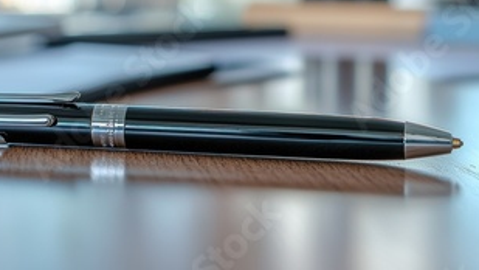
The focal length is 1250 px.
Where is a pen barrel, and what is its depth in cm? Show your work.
Pixel: (264, 132)
Opposite edges: (124, 126), (403, 141)
Size in pixels = √((403 - 124)² + (141 - 126)²) = 279 px
True size ≈ 6.6 cm
Distance = focal length × true size / size in pixels = 1250 × 6.6 / 279 = 29.6 cm
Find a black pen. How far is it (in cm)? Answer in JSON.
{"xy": [151, 126], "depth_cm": 30.0}
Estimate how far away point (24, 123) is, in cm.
30.8
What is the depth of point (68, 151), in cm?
31.1
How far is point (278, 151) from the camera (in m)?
0.295
